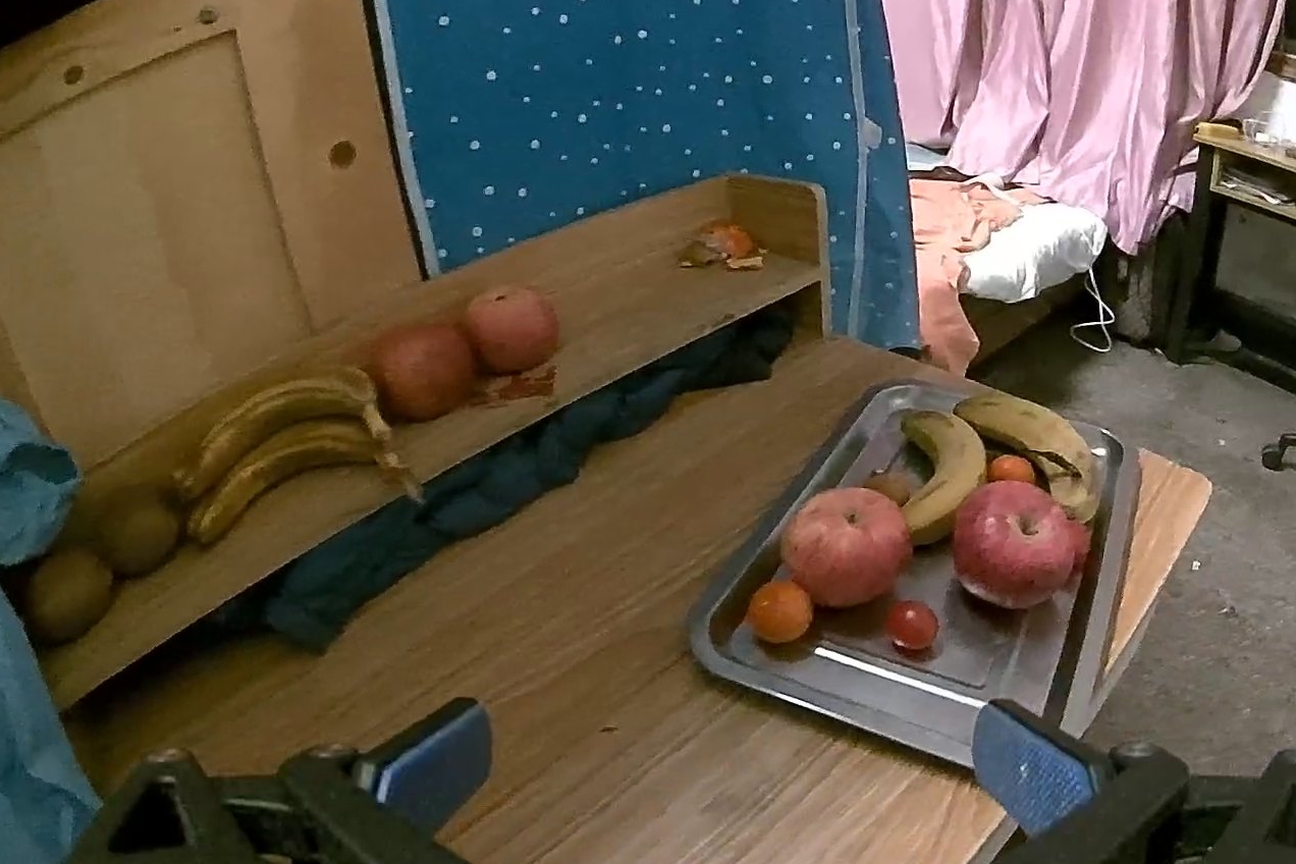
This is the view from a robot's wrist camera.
Between saying the small red tomato at pixel (912, 624) is on the photo's right and saying it is on the photo's left, which is accurate, the second or the first?
a. the first
b. the second
Answer:
a.
If the camera can't move and both are equally far away, which of the small orange mandarin at pixel (780, 610) or the yellowish blush would need a more telephoto setting to fill the picture?
a. the small orange mandarin
b. the yellowish blush
Answer:
a.
If someone accidentally deleted half the image and the yellowish blush vanished, which half went, right or left?
a. right
b. left
Answer:
a.
If you moved each item into the custom-cut foam slot meant for the other, which would drop in easily, the yellowish blush or the small orange mandarin at pixel (780, 610)?
a. the small orange mandarin
b. the yellowish blush
Answer:
a.
